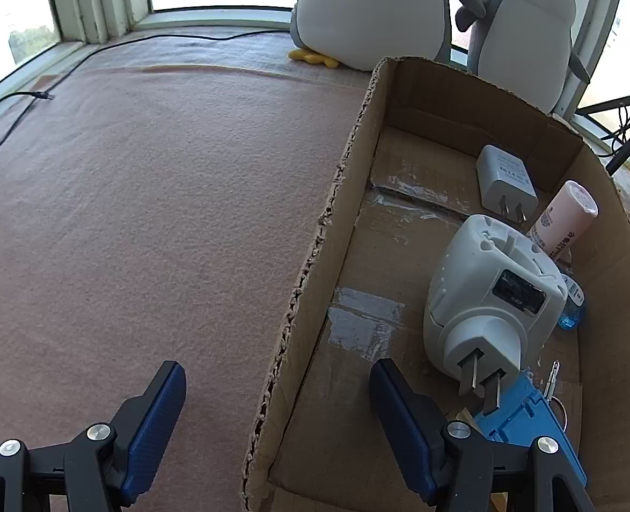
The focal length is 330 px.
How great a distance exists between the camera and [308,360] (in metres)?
0.121

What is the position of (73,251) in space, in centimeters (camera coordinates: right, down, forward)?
(-13.1, -0.5, 14.6)

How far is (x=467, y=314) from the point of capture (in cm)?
10.3

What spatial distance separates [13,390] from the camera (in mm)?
97

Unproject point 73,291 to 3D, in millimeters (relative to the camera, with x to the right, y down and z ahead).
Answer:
(-120, 16, 133)

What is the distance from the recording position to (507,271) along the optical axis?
0.096 meters

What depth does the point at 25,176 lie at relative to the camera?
7.05 inches

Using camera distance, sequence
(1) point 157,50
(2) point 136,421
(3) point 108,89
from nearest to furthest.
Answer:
(2) point 136,421 < (3) point 108,89 < (1) point 157,50

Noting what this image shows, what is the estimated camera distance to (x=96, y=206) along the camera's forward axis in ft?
0.545

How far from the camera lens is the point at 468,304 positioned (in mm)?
103

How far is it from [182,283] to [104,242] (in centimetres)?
5.7

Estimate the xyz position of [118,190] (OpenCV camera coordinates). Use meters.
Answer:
(-0.120, -0.043, 0.176)

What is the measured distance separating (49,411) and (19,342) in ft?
0.142

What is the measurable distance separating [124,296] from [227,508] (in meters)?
0.105

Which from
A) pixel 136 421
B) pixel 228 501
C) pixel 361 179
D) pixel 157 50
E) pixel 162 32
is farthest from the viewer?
pixel 162 32

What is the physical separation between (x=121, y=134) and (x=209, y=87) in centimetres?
9.4

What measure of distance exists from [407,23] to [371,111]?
8.30 inches

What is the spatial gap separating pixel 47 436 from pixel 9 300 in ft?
0.273

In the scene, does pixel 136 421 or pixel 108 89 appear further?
pixel 108 89

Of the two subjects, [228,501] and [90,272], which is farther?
[90,272]

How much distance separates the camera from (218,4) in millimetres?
395

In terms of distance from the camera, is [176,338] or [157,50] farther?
[157,50]

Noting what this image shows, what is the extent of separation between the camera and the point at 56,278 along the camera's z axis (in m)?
0.135
